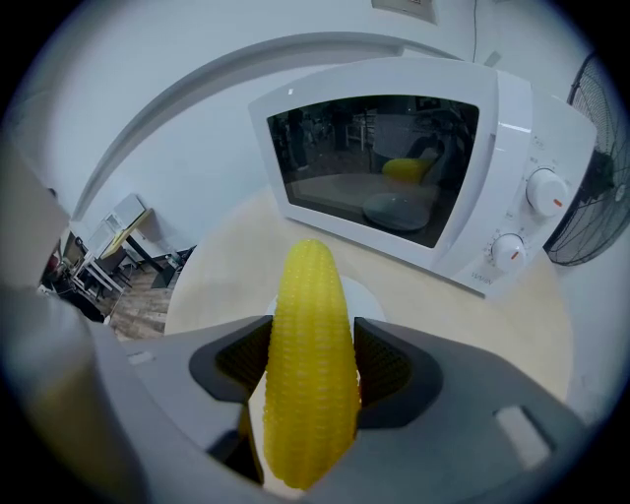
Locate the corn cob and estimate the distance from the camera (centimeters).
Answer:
[307, 325], 7.9 centimeters

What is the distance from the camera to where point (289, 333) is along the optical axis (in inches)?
3.02

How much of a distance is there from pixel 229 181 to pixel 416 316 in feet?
4.50

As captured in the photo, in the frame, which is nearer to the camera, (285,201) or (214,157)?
(285,201)

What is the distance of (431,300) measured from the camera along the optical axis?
0.566 feet

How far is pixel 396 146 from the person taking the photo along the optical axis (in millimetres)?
126

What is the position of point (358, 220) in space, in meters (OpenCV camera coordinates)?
(0.068, -0.042, 0.225)

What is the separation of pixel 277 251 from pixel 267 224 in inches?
4.22

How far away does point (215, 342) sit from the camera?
0.05 metres

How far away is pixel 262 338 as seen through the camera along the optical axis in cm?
7.6

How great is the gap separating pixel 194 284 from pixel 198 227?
4.910 ft

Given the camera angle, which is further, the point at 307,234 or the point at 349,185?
the point at 307,234

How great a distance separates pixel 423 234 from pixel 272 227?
1.008 feet

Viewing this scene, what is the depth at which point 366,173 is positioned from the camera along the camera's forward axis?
170 millimetres

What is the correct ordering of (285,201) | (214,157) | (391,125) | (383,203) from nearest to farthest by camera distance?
(391,125), (383,203), (285,201), (214,157)

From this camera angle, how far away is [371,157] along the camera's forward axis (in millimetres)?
152

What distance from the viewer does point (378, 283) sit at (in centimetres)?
20.9

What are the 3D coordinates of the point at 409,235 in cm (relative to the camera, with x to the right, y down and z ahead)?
(12.8, -1.5, 18.3)
